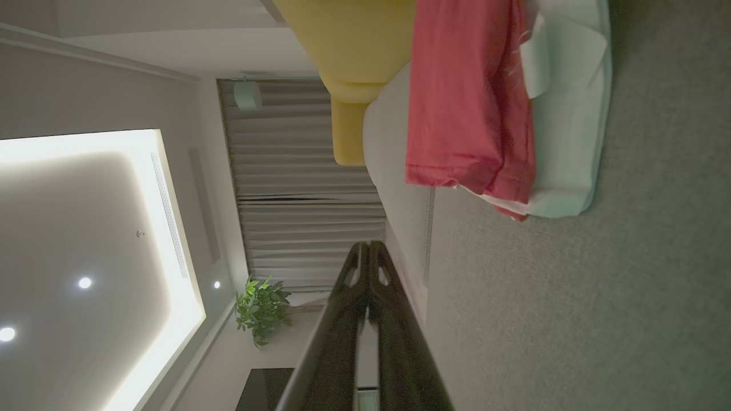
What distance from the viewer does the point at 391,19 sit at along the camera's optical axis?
0.52 metres

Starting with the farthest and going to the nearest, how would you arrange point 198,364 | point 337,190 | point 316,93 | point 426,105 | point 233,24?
point 337,190 → point 316,93 → point 198,364 → point 233,24 → point 426,105

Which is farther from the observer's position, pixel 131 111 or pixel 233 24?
pixel 131 111

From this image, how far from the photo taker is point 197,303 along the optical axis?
3.22 meters

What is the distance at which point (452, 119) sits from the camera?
0.594ft

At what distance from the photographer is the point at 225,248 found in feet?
12.99

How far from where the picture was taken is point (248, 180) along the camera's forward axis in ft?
12.22

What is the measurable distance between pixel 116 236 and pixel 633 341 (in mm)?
2903

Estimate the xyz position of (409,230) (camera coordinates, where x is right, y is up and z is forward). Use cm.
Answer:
(10.5, -0.6, 68.4)

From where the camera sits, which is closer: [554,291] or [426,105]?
[554,291]

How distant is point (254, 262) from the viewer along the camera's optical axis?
4.15 m

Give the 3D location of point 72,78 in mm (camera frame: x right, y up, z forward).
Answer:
(-1980, 1013, 1782)

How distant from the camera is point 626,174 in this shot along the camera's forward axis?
0.381 feet

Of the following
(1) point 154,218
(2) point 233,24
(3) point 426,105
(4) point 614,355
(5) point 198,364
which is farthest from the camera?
(5) point 198,364

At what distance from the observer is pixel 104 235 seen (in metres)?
2.04

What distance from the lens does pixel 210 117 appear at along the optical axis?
3.36 m

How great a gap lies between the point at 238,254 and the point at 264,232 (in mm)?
490

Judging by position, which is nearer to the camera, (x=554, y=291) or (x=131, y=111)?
(x=554, y=291)

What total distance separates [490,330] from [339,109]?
8.839 feet

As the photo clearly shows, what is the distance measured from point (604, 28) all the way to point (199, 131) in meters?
4.07

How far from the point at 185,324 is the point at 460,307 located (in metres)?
3.56

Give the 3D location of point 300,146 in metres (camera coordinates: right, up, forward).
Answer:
(-0.846, 1.053, 3.608)

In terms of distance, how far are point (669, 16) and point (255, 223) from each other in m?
4.19
